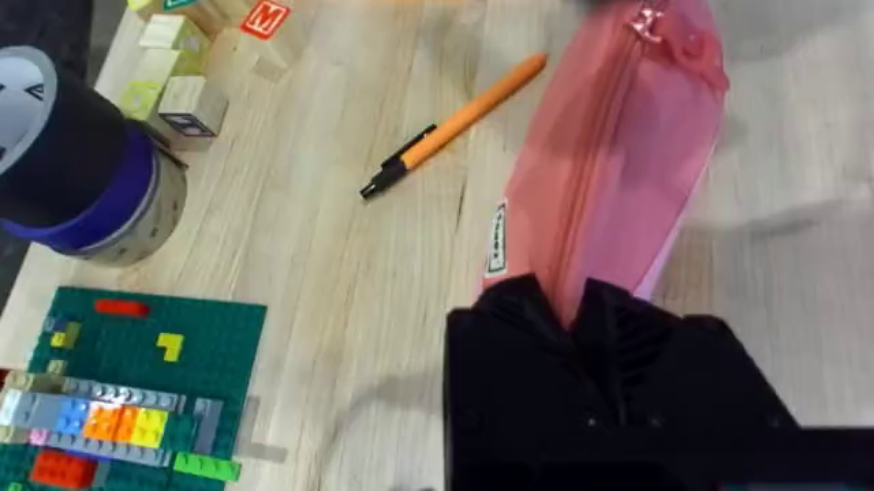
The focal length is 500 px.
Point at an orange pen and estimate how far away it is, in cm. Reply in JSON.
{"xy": [458, 120], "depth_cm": 30.6}
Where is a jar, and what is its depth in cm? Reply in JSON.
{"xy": [68, 169], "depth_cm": 27.3}
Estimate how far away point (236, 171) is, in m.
0.342
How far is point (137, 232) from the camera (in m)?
0.318
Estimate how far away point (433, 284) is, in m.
0.284
